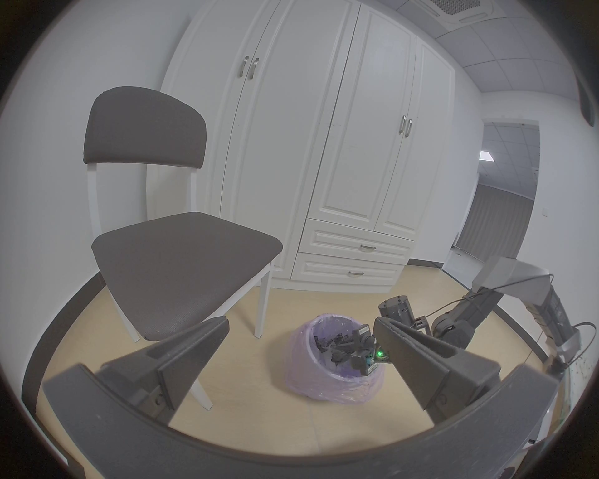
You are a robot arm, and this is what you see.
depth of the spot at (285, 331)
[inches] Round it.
It's about 26 in away.
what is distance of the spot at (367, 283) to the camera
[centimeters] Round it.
Roughly 103 cm.
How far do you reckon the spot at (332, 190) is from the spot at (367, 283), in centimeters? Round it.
My estimate is 67 cm.
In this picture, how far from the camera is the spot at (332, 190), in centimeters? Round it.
I'd estimate 74 cm.
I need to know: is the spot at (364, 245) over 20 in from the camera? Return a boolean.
true
